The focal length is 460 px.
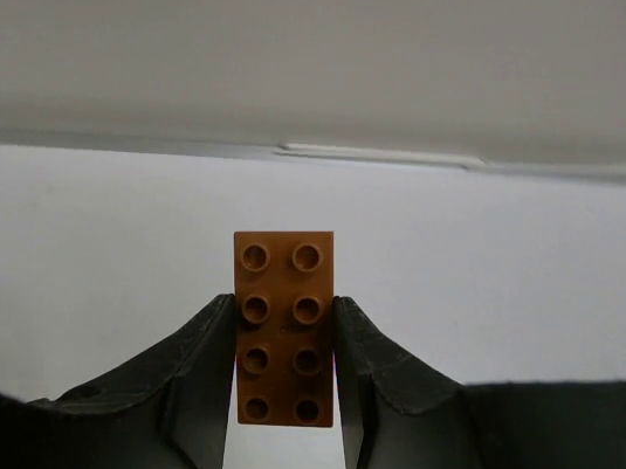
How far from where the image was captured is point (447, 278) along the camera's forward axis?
1.386 ft

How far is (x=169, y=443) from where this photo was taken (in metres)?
0.073

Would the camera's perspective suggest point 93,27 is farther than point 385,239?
No

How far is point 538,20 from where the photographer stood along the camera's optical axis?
1.191 ft

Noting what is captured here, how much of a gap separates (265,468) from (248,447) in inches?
0.73

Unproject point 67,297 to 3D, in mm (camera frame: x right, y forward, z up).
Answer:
(-193, 350, -50)

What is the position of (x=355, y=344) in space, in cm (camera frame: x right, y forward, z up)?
(0.9, 10.0, -2.4)

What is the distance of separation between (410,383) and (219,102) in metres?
0.393

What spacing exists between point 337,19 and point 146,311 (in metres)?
0.270

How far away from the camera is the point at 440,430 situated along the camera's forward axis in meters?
0.044

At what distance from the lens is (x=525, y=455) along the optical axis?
0.030 m

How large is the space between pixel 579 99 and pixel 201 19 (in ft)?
1.152

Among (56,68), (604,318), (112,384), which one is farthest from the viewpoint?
(604,318)

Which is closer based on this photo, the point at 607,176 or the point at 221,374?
the point at 221,374

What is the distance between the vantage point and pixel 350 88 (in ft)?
1.366

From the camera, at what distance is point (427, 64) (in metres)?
0.397

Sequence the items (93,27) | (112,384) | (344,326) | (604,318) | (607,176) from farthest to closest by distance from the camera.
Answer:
1. (607,176)
2. (604,318)
3. (93,27)
4. (344,326)
5. (112,384)

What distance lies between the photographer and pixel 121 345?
0.340 metres

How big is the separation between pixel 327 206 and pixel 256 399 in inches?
12.18

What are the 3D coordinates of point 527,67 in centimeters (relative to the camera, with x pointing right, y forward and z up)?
(18.5, 40.4, 14.4)

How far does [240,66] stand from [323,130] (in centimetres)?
11.0

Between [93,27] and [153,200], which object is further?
[153,200]

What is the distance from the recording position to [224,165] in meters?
0.440
